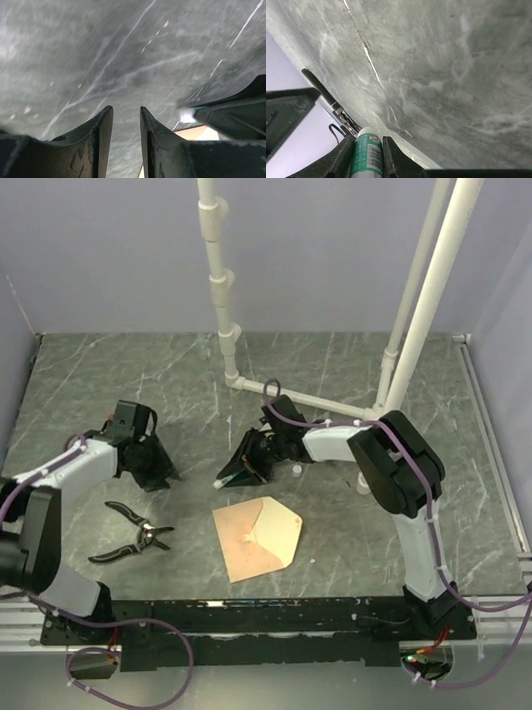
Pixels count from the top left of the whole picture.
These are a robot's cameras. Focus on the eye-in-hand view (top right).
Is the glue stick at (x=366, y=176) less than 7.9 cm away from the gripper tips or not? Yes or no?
yes

